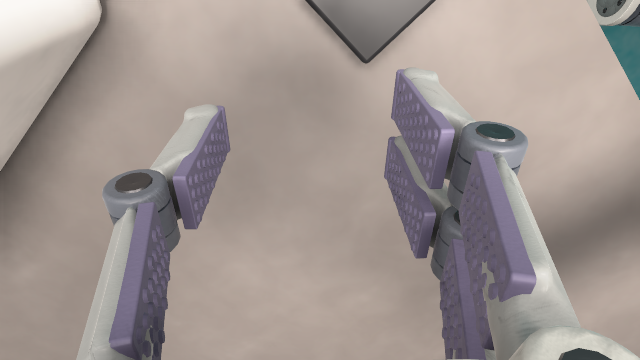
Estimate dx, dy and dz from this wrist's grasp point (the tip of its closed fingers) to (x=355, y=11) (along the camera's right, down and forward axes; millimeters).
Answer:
(26, -96, 112)

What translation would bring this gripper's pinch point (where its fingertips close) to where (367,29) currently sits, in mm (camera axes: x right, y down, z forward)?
(34, -87, 118)

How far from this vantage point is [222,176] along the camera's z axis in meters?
0.32

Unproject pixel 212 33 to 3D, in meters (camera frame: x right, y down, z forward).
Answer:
(-0.072, -0.098, 0.255)

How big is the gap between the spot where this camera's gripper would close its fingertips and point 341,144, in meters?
0.18

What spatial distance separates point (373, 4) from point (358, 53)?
0.03 m

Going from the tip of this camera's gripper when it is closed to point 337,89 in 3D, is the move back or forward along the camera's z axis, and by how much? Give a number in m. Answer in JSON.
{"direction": "forward", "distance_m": 0.149}

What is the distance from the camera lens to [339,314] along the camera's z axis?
1.381ft

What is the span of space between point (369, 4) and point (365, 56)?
3.2cm

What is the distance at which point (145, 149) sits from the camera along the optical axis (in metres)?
0.30

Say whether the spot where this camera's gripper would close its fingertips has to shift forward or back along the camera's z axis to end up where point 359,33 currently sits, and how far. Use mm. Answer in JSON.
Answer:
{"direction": "forward", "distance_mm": 120}

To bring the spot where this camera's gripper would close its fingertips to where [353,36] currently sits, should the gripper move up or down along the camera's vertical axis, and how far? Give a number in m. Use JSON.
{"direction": "up", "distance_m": 0.083}

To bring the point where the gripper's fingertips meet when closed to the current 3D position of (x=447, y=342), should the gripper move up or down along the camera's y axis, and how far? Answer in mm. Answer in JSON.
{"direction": "down", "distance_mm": 48}

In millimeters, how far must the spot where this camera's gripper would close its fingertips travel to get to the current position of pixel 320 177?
191

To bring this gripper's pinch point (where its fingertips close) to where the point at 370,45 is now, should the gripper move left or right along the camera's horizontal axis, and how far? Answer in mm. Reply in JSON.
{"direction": "right", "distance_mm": 37}

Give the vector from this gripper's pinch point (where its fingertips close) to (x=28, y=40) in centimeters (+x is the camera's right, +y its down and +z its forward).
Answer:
(-12.8, -5.2, 4.2)

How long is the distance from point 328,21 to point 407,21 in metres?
0.05

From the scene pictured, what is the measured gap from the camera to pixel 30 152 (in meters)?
0.30

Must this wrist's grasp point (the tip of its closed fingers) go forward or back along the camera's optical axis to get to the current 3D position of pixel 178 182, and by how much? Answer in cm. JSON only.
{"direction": "back", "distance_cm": 3.1}

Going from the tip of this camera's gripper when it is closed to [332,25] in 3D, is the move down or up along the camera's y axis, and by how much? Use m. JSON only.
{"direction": "up", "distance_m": 0.089}
